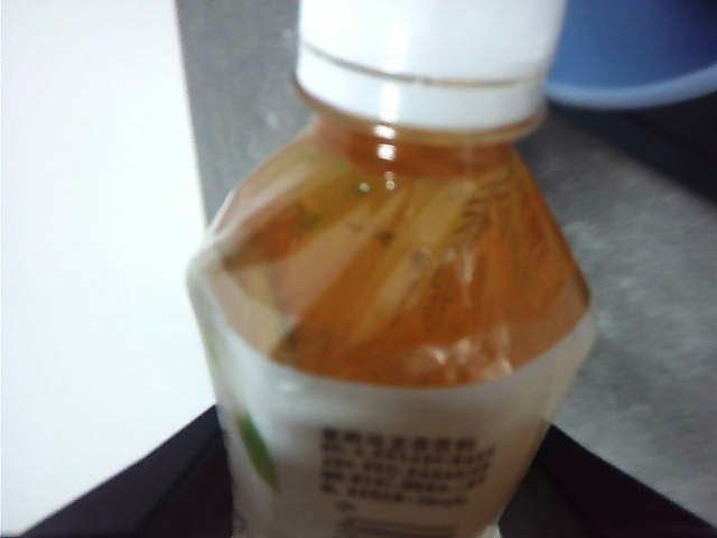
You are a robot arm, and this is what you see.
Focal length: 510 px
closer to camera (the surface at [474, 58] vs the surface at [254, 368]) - the surface at [254, 368]
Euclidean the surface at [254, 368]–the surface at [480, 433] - 0.04 metres
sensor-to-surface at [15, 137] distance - 0.49 metres
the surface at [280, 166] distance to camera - 0.30 metres
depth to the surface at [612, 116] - 0.19 metres
